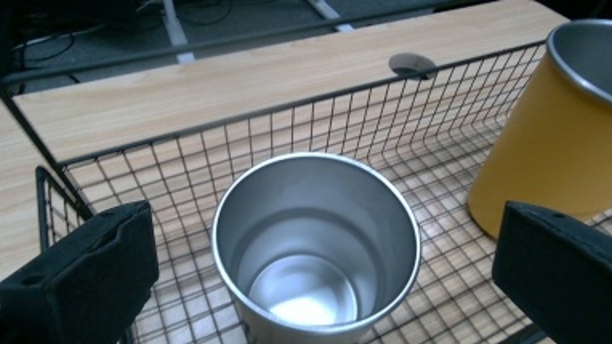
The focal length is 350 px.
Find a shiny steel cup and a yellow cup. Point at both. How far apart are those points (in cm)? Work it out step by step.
Shiny steel cup: pixel (316, 236), depth ≈ 19.8 cm
Yellow cup: pixel (558, 162), depth ≈ 16.6 cm
Offset in the image plane ≈ 12.1 cm
Depth offset = 19.8 - 16.6 = 3.2 cm
Total distance = √(offset in the image plane² + depth offset²) = √(12.1² + 3.2²) = 12.5 cm
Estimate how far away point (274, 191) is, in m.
0.166
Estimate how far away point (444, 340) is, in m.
0.189
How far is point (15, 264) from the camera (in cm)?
20.6
